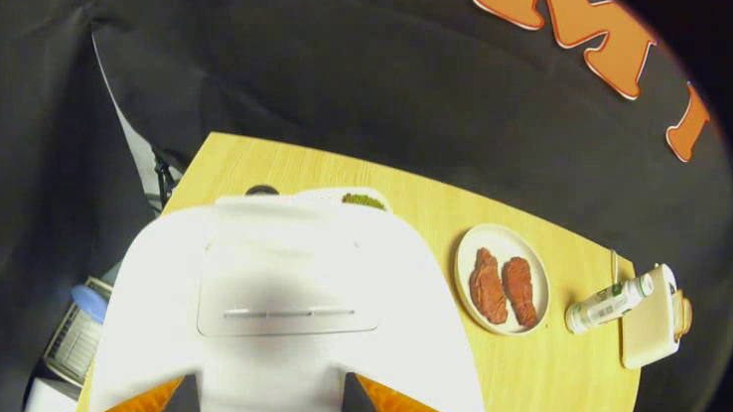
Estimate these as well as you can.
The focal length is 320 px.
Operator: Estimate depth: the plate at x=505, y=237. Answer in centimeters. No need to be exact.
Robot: The plate at x=505, y=237 sits about 53cm away.
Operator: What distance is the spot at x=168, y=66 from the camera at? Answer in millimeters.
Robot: 552mm.
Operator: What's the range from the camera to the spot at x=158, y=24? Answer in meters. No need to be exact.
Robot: The camera is 0.46m from the spot at x=158, y=24.
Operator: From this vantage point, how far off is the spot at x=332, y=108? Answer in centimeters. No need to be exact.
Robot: Its depth is about 58cm.
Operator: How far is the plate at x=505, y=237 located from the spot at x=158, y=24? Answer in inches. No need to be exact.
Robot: It's about 32in.
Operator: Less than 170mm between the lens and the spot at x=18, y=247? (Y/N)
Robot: N
